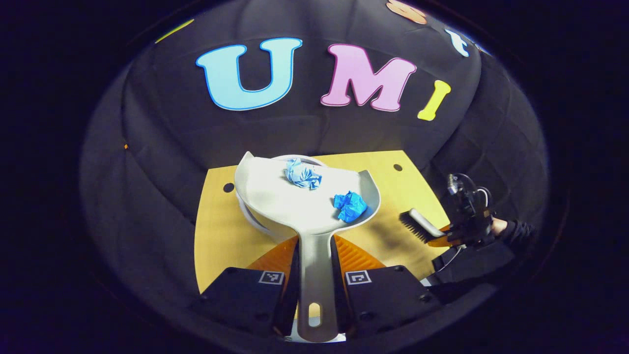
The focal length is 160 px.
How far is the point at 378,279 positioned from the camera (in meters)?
0.062

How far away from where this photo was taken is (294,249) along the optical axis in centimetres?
11.1

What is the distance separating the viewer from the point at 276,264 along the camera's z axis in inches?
3.55

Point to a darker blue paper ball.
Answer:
[350,205]

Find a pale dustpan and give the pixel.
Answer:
(295, 196)

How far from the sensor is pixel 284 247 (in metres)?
0.113

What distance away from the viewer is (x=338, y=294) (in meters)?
0.063

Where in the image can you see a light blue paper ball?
(302,173)

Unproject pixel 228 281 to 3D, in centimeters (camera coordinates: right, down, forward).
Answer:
(-4.6, 6.2, 5.8)

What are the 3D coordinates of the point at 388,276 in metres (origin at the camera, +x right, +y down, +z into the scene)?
(0.041, 0.060, 0.064)

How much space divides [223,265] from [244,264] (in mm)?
58

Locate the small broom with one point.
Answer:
(417, 225)

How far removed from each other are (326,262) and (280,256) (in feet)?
0.112

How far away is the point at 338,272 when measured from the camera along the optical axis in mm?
84

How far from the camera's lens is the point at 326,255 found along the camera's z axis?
0.354ft

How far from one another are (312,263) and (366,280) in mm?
51

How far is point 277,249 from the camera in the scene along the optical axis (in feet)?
0.359
